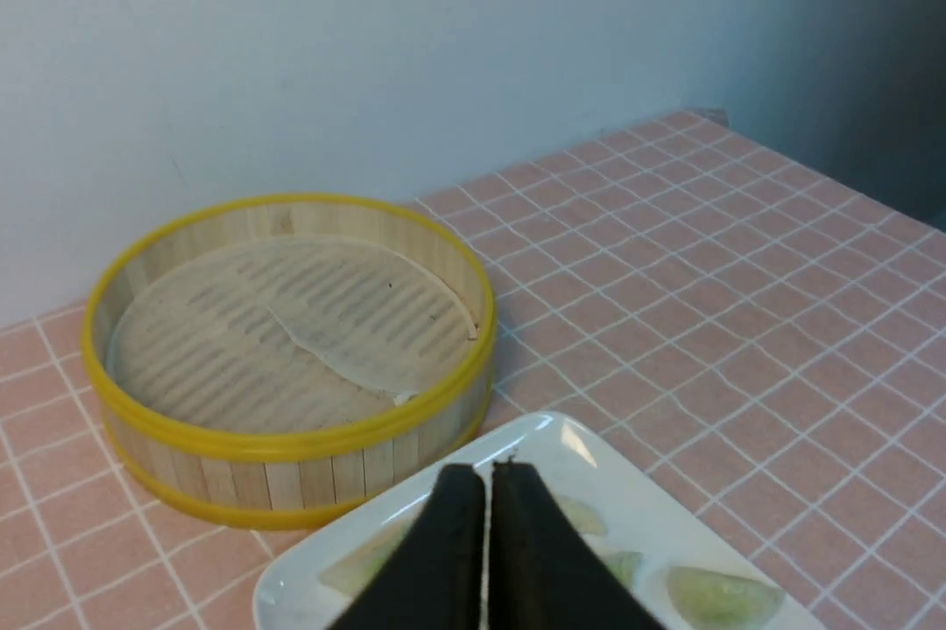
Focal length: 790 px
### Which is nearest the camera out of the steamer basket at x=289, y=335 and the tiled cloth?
steamer basket

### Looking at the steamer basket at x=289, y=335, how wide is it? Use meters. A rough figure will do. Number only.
0.25

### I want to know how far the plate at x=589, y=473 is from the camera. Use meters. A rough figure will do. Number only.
0.49

